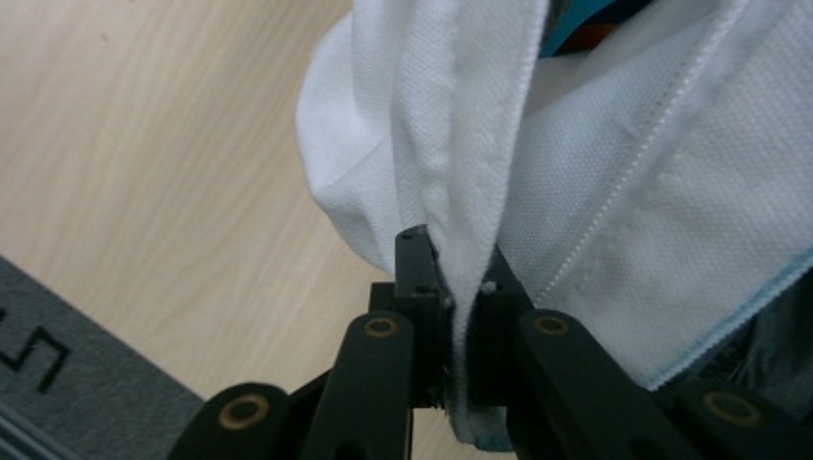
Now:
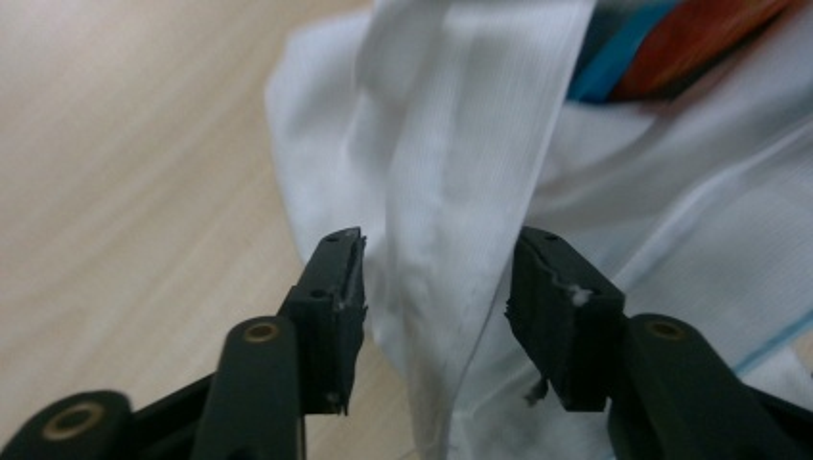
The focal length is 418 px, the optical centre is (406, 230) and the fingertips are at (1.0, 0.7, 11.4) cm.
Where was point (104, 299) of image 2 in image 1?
[246, 251]
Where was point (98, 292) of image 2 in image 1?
[241, 247]
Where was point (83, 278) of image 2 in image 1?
[230, 240]
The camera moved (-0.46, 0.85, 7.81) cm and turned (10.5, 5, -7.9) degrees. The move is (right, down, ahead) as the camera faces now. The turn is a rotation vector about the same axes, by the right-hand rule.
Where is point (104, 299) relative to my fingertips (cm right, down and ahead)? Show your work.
Same point in image 1: (246, 251)
Lens distortion: small
Without the rotation = (246, 251) rotated by (-10.5, -5, 7.9) degrees = (192, 305)
Shift in x = 192 - 104 = 88 px
Pixels from centre = 192 - 406 = -214 px
Depth = (focal length * move right - pixels from centre * move ahead) / shift = (418 * (-0.46) - (-214) * 7.81) / 88 = (-192.28 - (-1671.34)) / 88 = 1479.06 / 88 = 16.8 cm
Right of the camera: about -12.3 cm
Down from the camera: about 2.8 cm
From the fingertips = (right, down, depth) - fingertips = (-12.3, 2.8, 16.8) - (1.0, 0.7, 11.4) = (-13.3, 2.1, 5.4) cm
If I closed now, would that point be between the fingertips? no
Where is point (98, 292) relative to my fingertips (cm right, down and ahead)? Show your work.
Same point in image 1: (241, 247)
Lens distortion: small
Without the rotation = (241, 247) rotated by (-10.5, -5, 7.9) degrees = (187, 300)
Shift in x = 187 - 98 = 89 px
Pixels from centre = 187 - 406 = -219 px
Depth = (focal length * move right - pixels from centre * move ahead) / shift = (418 * (-0.46) - (-219) * 7.81) / 89 = (-192.28 - (-1710.39)) / 89 = 1518.11 / 89 = 17.1 cm
Right of the camera: about -12.8 cm
Down from the camera: about 2.6 cm
From the fingertips = (right, down, depth) - fingertips = (-12.8, 2.6, 17.1) - (1.0, 0.7, 11.4) = (-13.8, 1.9, 5.7) cm
If I closed now, would that point be between the fingertips? no
